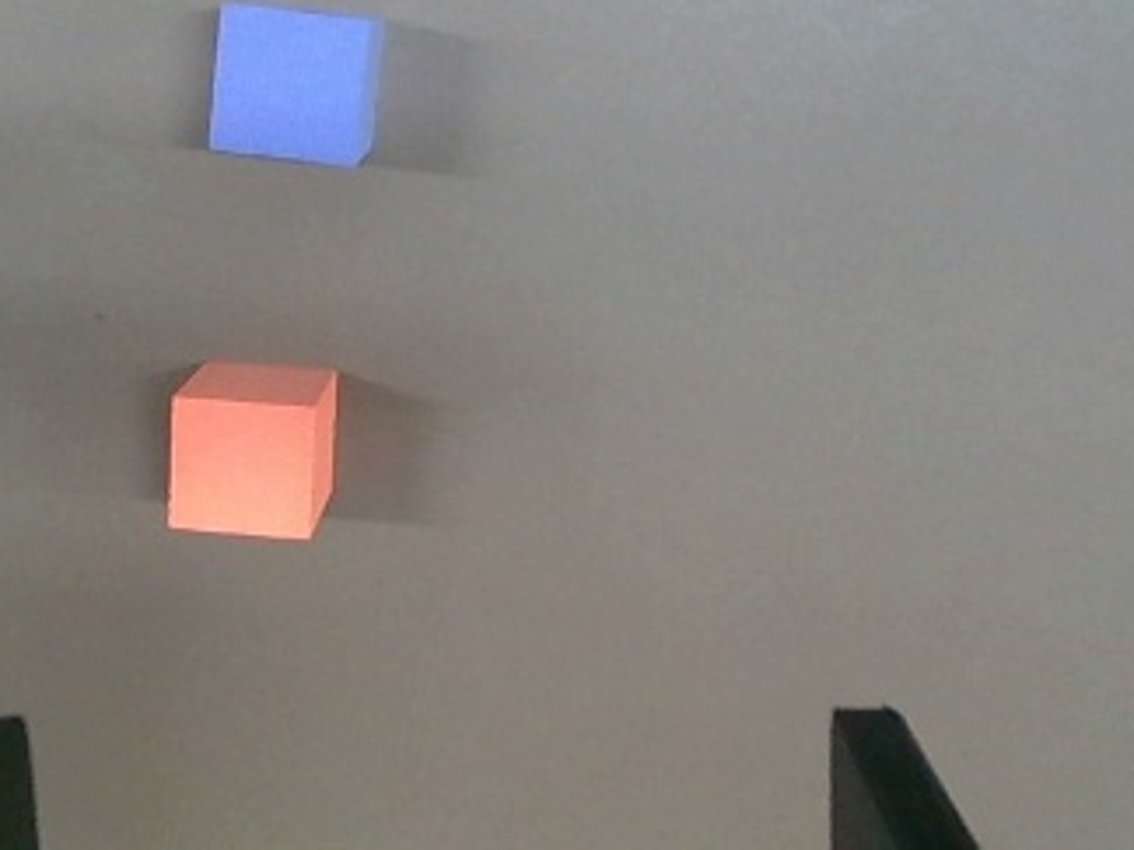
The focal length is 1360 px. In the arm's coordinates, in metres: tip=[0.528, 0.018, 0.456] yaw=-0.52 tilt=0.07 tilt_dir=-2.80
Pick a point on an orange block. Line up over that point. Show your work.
Orange block: at (253, 428)
Going straight down, the gripper lands at: (537, 203)
Offset right in the image ≈ -0.119 m
Offset up in the image ≈ -0.088 m
Image right, in the arm's axes = (cos(yaw), sin(yaw)) = (cos(-0.52), sin(-0.52)) = (0.868, -0.497)
Image up, in the arm's axes = (-sin(yaw), cos(yaw)) = (0.497, 0.868)
Move = offset right * image right + offset up * image up = -0.119 * (0.868, -0.497) + (-0.088) * (0.497, 0.868) = (-0.147, -0.017) m
Goal = tip + move = (0.528, 0.018) + (-0.147, -0.017) = (0.381, 0.001) m
Length of the move = sqrt((-0.147)^2 + (-0.017)^2) = 0.148 m
Lined up already (within 0.02 m)? 0.148 >= 0.02, so no
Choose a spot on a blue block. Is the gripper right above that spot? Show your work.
Blue block: at (292, 82)
Going straight down, the gripper lands at: (537, 203)
Offset right in the image ≈ -0.096 m
Offset up in the image ≈ 0.058 m
Image right, in the arm's axes = (cos(yaw), sin(yaw)) = (cos(-0.52), sin(-0.52)) = (0.868, -0.497)
Image up, in the arm's axes = (-sin(yaw), cos(yaw)) = (0.497, 0.868)
Move = offset right * image right + offset up * image up = -0.096 * (0.868, -0.497) + 0.058 * (0.497, 0.868) = (-0.055, 0.098) m
Goal = tip + move = (0.528, 0.018) + (-0.055, 0.098) = (0.473, 0.116) m
Length of the move = sqrt((-0.055)^2 + 0.098^2) = 0.112 m
Lined up (within 0.02 m)? 0.112 >= 0.02, so no
